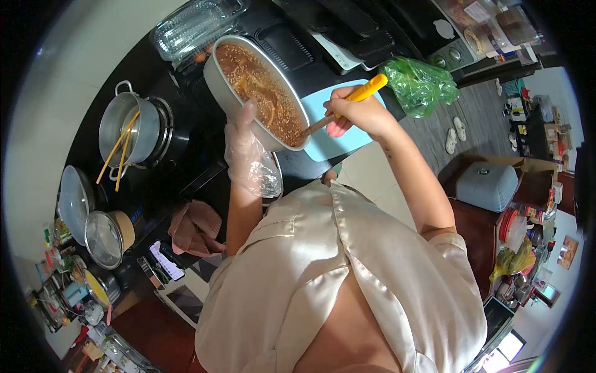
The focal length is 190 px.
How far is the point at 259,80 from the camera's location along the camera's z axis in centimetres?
24.9

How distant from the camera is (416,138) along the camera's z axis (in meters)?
1.385

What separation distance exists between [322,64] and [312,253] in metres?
0.521

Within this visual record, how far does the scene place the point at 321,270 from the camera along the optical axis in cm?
20.1

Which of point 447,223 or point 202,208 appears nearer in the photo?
point 447,223

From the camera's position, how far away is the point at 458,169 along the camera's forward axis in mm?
1349

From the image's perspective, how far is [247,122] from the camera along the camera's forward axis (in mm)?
230

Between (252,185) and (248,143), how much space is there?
0.071m

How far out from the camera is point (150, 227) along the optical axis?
49.6 centimetres

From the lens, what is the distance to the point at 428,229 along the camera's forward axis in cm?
28.7

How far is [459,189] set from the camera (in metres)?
1.041

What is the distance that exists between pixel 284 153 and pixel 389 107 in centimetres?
36.7

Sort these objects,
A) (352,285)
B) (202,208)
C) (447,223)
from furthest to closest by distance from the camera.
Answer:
1. (202,208)
2. (447,223)
3. (352,285)

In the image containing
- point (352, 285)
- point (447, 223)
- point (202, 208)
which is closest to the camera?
point (352, 285)

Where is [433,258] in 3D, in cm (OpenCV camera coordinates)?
(17.7, 8.8, 19.1)

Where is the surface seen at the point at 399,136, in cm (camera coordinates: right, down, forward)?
(14.5, -7.7, 23.7)

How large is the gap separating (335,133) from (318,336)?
28.4cm

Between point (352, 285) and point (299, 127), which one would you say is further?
point (299, 127)

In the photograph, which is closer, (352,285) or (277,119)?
(352,285)

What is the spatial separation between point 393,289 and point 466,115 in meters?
2.201

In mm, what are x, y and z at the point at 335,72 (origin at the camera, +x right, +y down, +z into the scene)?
(112, -344, 470)

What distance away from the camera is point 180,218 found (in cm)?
43.2

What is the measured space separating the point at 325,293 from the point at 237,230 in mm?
224
